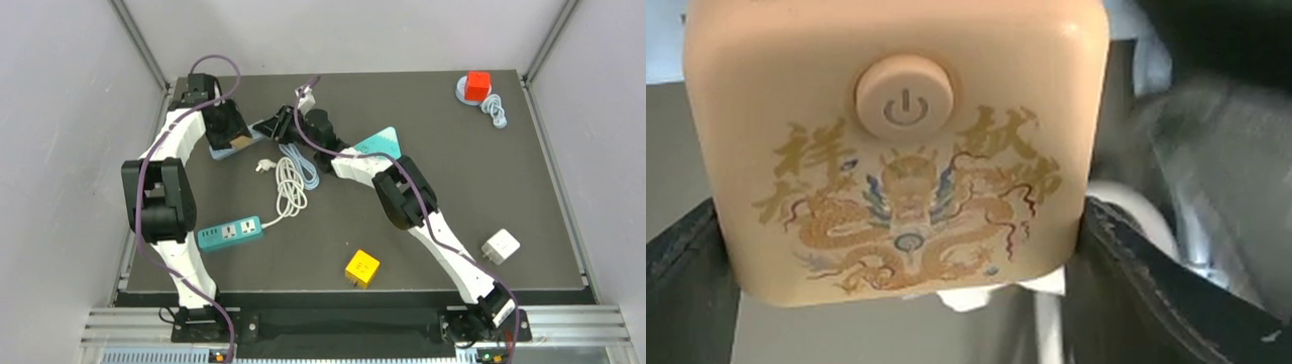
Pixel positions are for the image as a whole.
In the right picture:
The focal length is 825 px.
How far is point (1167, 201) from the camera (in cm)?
25.3
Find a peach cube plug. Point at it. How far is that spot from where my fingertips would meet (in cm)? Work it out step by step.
Where the fingertips would meet: at (901, 216), depth ≈ 14.9 cm
Peach cube plug: at (897, 100), depth ≈ 11.1 cm
Forward = object depth - fingertip depth = 11.1 - 14.9 = -3.8 cm
Right of the fingertips ≈ -0.1 cm
Down from the fingertips ≈ -2.1 cm
Total distance = √(forward² + right² + down²) = √((-3.8)² + (-0.1)² + (-2.1)²) = 4.3 cm
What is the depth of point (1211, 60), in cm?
17.8
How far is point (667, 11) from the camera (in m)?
0.169
